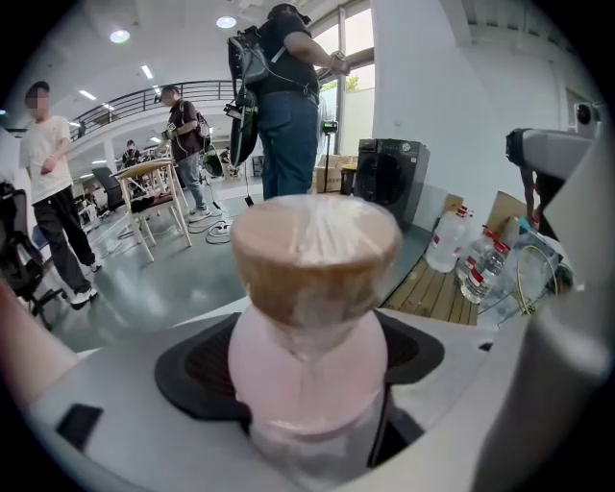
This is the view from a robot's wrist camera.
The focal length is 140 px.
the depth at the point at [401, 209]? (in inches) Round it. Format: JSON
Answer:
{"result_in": 46}
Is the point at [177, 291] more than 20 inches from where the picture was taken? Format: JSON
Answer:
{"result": true}
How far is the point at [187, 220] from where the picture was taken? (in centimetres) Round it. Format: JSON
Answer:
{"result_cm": 148}
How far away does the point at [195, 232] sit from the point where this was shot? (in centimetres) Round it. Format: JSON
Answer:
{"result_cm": 125}
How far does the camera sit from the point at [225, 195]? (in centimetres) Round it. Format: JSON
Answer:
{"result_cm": 244}
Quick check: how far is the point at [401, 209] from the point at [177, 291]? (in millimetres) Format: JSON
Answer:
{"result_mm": 1836}
